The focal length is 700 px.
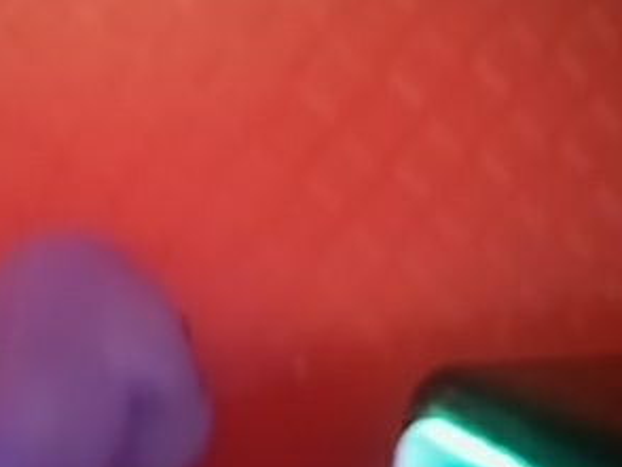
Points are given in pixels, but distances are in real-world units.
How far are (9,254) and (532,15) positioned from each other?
0.07 m

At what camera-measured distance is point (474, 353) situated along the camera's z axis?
0.326ft

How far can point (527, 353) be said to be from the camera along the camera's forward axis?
0.10 m

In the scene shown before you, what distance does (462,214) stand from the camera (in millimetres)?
96

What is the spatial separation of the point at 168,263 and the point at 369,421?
3.4 cm

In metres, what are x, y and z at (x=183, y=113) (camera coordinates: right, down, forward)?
(-0.015, -0.015, 0.084)

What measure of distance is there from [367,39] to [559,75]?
0.087ft

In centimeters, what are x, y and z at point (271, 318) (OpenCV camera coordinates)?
(-0.5, 1.1, 9.0)

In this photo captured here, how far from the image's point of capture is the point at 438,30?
9.2cm

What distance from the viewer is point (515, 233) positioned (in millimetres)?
99

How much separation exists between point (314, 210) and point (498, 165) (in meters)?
0.03

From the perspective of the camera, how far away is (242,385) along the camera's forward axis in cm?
9.0

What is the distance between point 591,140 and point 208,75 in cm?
5.2

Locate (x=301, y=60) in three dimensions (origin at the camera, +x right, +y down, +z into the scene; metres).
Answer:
(-0.001, -0.021, 0.087)

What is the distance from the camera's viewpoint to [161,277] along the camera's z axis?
0.09 meters

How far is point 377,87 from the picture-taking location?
9.1 cm

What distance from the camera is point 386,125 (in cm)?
9.1

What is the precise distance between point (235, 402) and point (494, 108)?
5.0 centimetres
